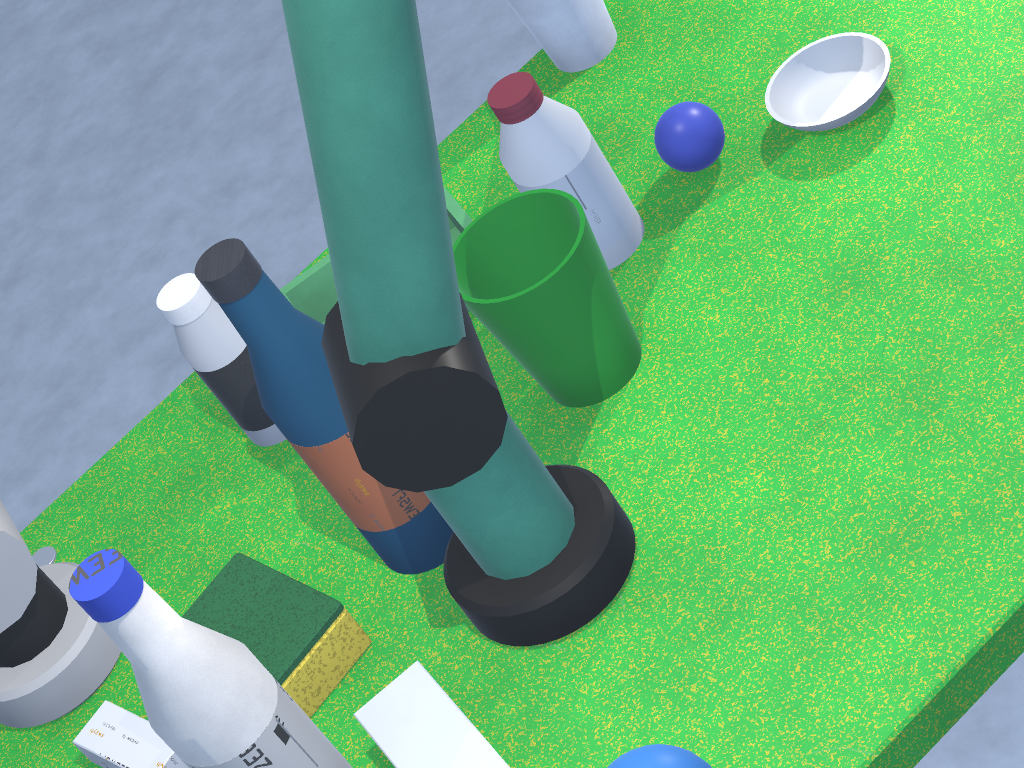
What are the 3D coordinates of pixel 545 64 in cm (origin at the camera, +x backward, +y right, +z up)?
(-169.0, 2.2, 21.4)

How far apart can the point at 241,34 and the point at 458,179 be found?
76.49 inches

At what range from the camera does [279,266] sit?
10.217ft

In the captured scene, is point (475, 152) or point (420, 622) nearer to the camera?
point (420, 622)

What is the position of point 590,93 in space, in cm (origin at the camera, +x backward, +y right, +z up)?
(-164.5, 5.1, 19.0)

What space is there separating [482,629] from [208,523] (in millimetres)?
255

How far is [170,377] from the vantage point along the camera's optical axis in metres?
3.064

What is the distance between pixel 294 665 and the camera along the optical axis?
1359mm

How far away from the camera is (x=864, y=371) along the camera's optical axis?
1.362 metres

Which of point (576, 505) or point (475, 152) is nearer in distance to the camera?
point (576, 505)

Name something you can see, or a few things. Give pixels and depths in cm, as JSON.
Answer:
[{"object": "box", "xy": [124, 741], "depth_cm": 140.2}, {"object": "bottle", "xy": [316, 410], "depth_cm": 132.6}]

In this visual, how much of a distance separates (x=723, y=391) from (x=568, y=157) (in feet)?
0.561

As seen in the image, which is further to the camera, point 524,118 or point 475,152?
point 475,152

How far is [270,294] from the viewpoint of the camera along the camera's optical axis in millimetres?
1300

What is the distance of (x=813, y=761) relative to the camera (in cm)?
120.4

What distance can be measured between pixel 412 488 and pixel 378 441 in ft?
0.121

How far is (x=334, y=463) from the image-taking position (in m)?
1.353

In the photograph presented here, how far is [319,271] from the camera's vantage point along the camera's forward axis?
158.7cm
